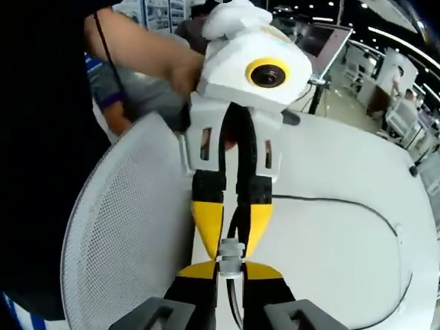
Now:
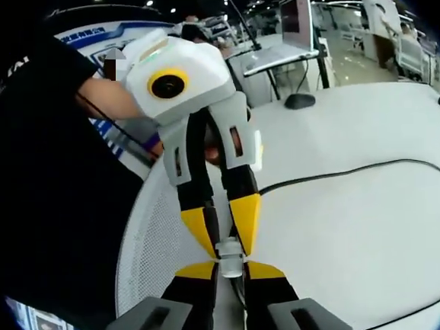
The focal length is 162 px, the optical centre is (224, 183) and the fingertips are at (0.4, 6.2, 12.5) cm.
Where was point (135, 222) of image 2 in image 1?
[93, 190]
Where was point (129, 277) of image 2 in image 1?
[78, 255]
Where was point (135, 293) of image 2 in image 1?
[82, 276]
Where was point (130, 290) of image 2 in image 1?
[78, 272]
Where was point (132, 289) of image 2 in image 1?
[79, 271]
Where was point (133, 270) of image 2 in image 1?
[82, 248]
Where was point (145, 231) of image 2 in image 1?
[100, 204]
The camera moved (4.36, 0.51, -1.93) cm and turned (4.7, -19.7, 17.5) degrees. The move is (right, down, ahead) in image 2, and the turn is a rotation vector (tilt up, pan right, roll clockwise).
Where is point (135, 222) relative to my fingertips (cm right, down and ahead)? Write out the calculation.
Match in image 1: (93, 190)
Lens distortion: too large to triangulate
Estimated depth ≈ 22.2 cm
Right of the camera ≈ -14.1 cm
Down from the camera ≈ 6.1 cm
Offset = (right, down, depth) − fingertips = (-14.1, 6.1, 22.2) − (0.4, 6.2, 12.5) = (-14.5, -0.1, 9.7) cm
Between the fingers? no
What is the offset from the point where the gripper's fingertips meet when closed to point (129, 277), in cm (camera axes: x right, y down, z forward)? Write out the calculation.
Match in image 1: (78, 255)
Lens distortion: too large to triangulate
Estimated depth ≈ 17.2 cm
Right of the camera ≈ -13.5 cm
Down from the camera ≈ 13.3 cm
Offset = (right, down, depth) − fingertips = (-13.5, 13.3, 17.2) − (0.4, 6.2, 12.5) = (-13.9, 7.1, 4.7) cm
Between the fingers? no
